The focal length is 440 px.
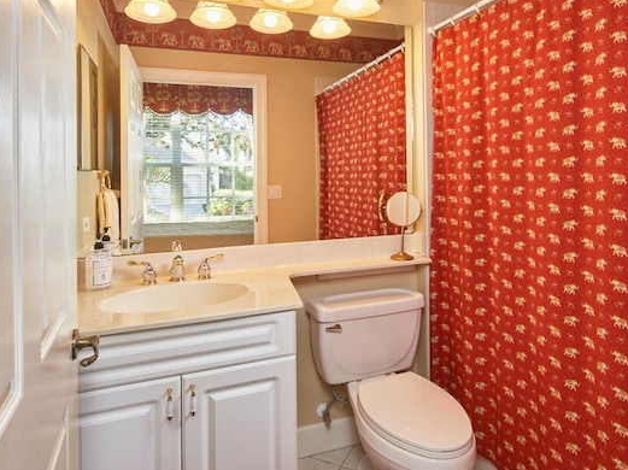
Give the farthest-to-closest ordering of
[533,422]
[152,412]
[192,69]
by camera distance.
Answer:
[192,69] > [533,422] > [152,412]

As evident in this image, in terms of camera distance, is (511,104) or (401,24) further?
(401,24)

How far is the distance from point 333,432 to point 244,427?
853mm

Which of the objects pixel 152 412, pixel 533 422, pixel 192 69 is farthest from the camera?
pixel 192 69

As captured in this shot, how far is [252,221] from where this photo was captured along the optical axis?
6.32 feet

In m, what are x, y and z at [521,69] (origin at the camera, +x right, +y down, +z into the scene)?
(0.73, -0.58, 1.53)

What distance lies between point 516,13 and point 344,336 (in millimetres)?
1360

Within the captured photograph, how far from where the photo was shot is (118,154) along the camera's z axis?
5.61 feet

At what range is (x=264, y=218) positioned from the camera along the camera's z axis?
195 centimetres

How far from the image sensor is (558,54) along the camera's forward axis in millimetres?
1368

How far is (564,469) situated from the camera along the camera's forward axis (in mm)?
1423

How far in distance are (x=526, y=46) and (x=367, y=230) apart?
1.01m

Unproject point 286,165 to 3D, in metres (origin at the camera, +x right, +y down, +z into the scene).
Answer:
(-0.12, -0.31, 1.99)

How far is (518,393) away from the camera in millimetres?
1615

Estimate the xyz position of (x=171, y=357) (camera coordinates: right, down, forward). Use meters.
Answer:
(-0.40, 0.35, 1.27)

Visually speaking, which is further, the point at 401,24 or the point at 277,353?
the point at 401,24

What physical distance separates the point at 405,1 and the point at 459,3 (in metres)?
0.26

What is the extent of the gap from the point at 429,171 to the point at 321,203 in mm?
535

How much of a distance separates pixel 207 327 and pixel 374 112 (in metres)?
1.34

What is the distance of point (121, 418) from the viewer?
123cm

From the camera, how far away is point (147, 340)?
4.10 ft

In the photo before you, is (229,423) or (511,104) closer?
(229,423)

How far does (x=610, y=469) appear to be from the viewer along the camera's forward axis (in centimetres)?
125
